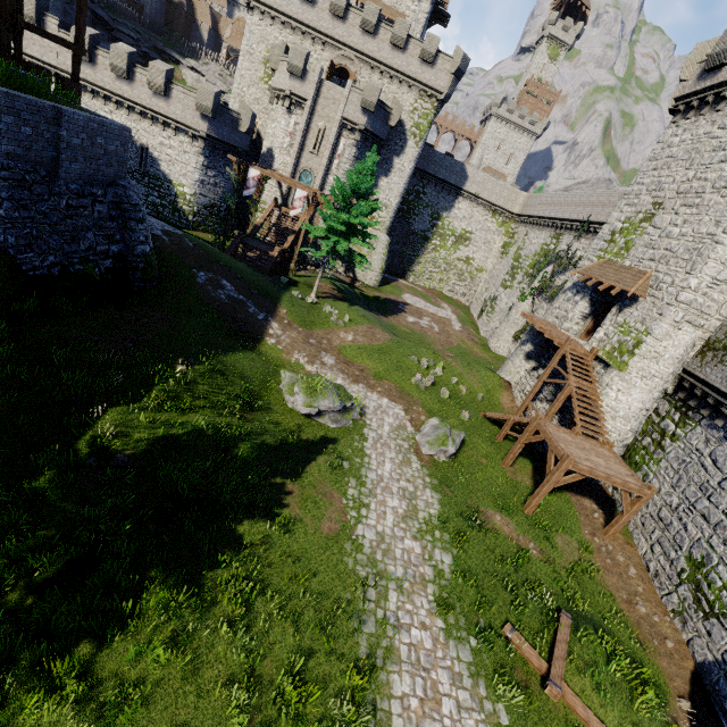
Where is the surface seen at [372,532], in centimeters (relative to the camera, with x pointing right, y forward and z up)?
(28, 1188, -551)

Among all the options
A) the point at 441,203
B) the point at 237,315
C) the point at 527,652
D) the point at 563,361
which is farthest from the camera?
the point at 441,203

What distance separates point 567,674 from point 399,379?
15287 mm

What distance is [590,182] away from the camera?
74562 millimetres

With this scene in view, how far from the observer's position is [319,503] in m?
12.0

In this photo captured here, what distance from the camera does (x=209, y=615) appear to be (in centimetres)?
810

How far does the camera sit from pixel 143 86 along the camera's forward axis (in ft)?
97.8

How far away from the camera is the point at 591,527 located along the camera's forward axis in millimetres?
16188

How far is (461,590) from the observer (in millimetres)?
11266

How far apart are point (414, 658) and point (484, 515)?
6.87 meters

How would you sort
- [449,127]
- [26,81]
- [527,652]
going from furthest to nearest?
[449,127] > [26,81] > [527,652]

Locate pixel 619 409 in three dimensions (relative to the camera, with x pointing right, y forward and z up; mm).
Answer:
(12850, 18234, -2308)

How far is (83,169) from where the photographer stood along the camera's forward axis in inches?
494

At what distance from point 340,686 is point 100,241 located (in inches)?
644

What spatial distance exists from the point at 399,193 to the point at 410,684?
1596 inches

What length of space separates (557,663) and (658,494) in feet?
34.7

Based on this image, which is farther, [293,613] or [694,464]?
[694,464]

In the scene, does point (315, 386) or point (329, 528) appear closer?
point (329, 528)

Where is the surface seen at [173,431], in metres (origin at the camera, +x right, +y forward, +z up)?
(-5.82, 11.12, -2.07)

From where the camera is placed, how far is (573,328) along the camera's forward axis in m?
24.0

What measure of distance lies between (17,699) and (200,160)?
120ft

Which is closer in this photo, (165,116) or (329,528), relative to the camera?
(329,528)

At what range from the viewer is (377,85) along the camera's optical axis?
32.2m
